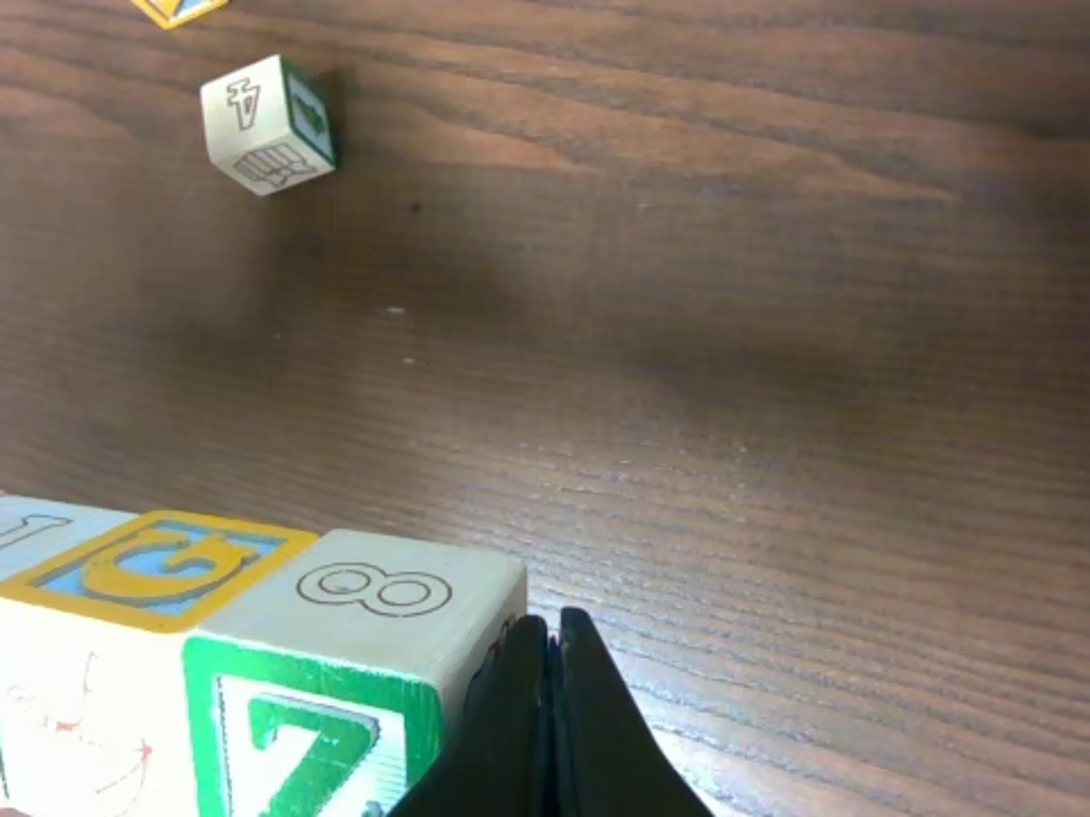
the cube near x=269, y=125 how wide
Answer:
Looks like 4.2 centimeters.
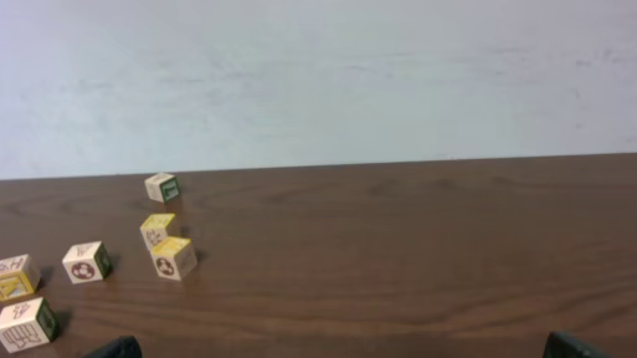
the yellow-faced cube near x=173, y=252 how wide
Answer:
Looks like 4.0 centimeters.
